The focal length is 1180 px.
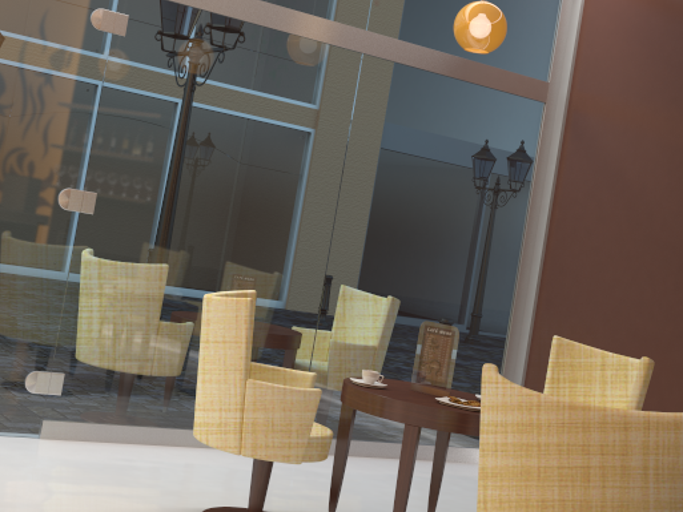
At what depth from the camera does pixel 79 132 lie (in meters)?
6.35

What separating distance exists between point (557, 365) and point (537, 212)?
209 centimetres

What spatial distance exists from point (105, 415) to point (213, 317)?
1.75 metres

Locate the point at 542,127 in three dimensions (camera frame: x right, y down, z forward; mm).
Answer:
(1384, -892, 8132)

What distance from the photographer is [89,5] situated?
631 centimetres

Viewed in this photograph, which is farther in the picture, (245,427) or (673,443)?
(245,427)

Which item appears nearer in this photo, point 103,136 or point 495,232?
point 103,136

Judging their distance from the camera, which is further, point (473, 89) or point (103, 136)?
point (473, 89)

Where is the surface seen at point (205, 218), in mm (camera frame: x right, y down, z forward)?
(-787, -217, 6822)

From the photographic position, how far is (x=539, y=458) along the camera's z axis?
342 cm

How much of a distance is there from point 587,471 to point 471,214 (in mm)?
4622

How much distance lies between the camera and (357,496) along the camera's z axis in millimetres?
6378

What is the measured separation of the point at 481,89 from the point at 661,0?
4.18ft

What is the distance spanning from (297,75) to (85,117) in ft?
4.48

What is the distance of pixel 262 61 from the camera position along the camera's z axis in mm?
6917

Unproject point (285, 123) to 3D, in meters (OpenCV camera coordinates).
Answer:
(-0.34, -0.80, 7.04)

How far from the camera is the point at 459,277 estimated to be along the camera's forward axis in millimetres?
7878

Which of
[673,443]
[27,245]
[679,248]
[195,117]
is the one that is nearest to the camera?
[673,443]

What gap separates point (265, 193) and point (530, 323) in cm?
223

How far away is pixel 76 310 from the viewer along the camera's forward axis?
21.2ft

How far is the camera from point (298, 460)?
16.8ft

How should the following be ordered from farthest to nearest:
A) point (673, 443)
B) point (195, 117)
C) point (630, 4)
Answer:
1. point (630, 4)
2. point (195, 117)
3. point (673, 443)

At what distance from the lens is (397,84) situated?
7455mm
